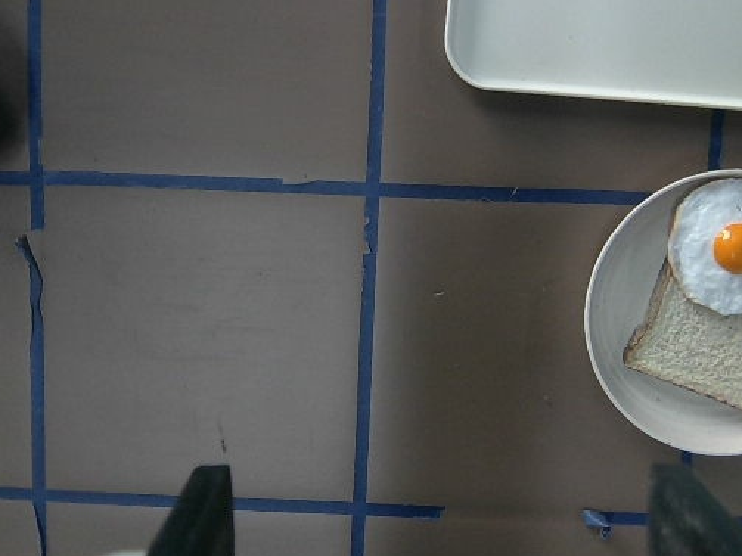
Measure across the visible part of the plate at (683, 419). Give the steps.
Actual size ≈ 19.7 cm
Edge pixels: (716, 171), (716, 454)
Apparent size = 454 − 171 = 283 px
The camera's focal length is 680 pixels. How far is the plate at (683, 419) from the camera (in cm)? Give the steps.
Distance from the camera = focal length × actual size ÷ apparent size = 680 × 19.7 ÷ 283 = 47.3 cm
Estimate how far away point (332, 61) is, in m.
0.479
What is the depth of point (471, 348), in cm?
49.8
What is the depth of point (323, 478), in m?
0.508
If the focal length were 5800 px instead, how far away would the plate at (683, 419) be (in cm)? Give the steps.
Distance from the camera = focal length × actual size ÷ apparent size = 5800 × 19.7 ÷ 283 = 403.7 cm
